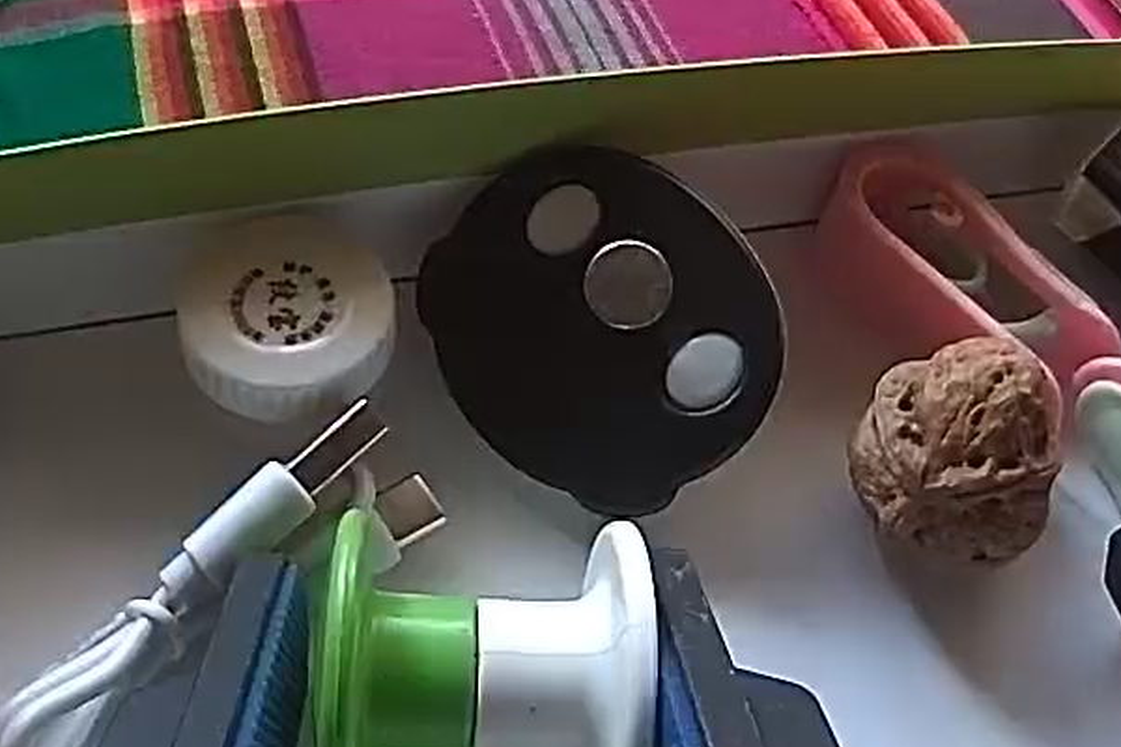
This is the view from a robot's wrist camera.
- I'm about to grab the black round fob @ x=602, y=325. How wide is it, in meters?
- 0.046 m, roughly.
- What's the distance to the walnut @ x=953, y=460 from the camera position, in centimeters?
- The depth is 12.4 cm.
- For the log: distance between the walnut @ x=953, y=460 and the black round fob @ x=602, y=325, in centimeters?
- 4.6 cm
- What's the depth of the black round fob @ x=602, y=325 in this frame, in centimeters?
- I'd estimate 14.0 cm.
